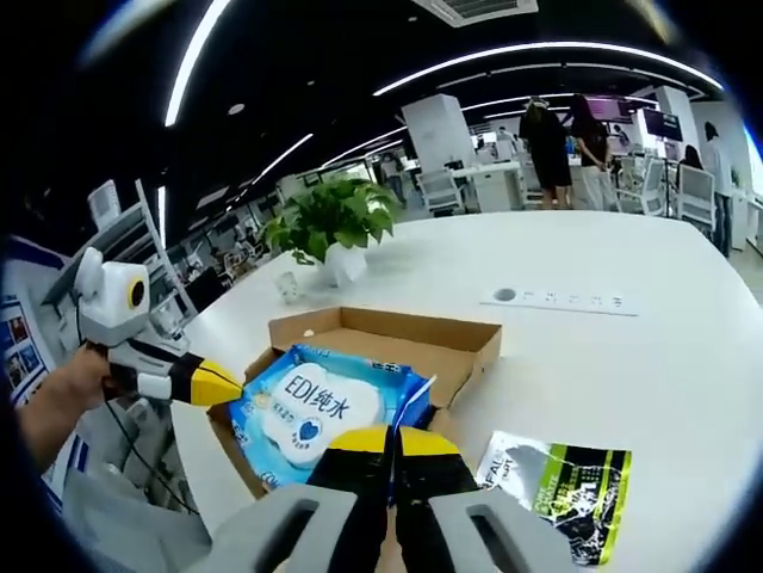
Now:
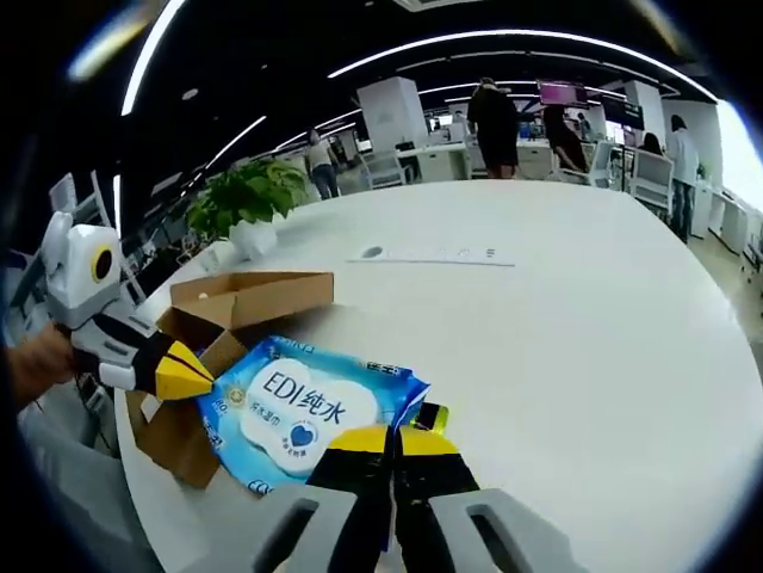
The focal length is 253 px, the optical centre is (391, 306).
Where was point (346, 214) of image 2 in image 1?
[441, 242]
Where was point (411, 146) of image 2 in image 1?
[461, 165]
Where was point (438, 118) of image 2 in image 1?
[481, 135]
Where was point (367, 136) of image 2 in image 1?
[415, 154]
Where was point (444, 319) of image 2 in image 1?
[605, 371]
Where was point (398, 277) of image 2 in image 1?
[547, 326]
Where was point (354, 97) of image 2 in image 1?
[399, 114]
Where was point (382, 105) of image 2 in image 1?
[427, 123]
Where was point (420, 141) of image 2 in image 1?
[469, 160]
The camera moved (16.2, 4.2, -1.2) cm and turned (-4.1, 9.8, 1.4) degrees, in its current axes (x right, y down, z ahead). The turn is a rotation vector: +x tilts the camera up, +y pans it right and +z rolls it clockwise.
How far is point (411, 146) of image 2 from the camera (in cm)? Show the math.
In image 1: (461, 165)
Lens distortion: too large to triangulate
Estimated depth ≈ 451.3 cm
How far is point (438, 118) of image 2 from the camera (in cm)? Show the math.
In image 1: (481, 135)
Lens distortion: too large to triangulate
Estimated depth ≈ 474.5 cm
